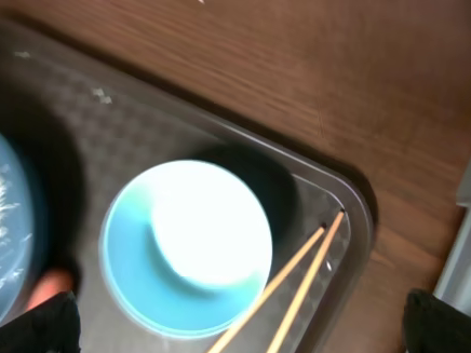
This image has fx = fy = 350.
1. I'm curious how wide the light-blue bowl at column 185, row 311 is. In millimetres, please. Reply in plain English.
Roughly 119 mm.
